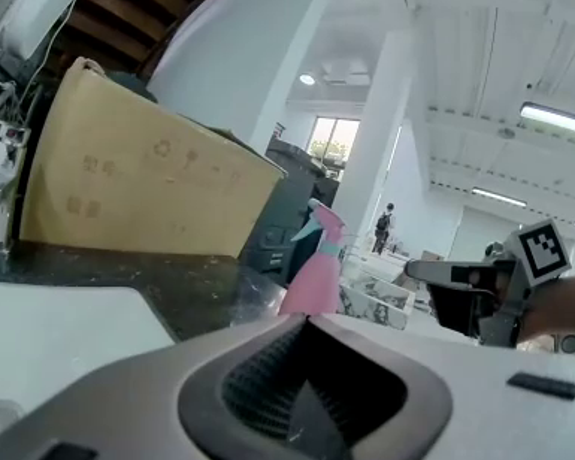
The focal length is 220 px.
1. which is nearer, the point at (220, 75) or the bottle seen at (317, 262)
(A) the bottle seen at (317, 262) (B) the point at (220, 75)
(A)
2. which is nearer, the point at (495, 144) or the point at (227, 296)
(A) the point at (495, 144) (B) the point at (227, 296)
(B)
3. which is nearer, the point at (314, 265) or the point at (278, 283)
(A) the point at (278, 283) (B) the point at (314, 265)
(B)
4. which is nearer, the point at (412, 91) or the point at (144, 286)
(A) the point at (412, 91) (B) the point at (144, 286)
(B)
